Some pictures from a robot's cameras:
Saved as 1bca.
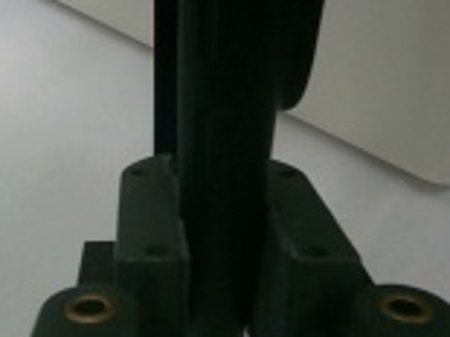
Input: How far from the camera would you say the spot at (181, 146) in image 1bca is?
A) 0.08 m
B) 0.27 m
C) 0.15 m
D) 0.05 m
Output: A
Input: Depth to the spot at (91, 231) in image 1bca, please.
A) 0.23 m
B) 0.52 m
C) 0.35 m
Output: A
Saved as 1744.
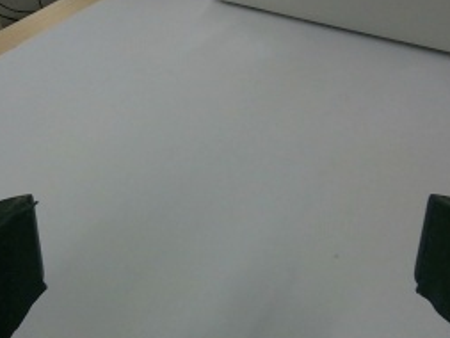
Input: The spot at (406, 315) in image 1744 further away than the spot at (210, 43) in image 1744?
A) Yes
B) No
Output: B
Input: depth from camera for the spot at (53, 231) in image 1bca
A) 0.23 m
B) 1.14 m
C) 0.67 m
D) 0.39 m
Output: A
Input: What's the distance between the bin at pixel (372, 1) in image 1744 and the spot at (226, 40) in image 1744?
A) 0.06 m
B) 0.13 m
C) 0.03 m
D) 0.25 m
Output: B
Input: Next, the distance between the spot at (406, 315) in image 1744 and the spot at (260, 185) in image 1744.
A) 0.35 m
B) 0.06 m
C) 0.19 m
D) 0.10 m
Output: D
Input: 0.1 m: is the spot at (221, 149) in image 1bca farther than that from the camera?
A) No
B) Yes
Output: A
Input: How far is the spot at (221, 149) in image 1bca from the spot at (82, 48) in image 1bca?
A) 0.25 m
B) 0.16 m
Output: A
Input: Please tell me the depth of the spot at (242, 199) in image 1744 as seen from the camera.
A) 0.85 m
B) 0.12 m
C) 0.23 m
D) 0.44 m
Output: C
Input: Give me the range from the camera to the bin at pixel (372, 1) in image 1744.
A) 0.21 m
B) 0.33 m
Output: B
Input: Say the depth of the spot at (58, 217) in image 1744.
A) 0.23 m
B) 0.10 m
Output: A
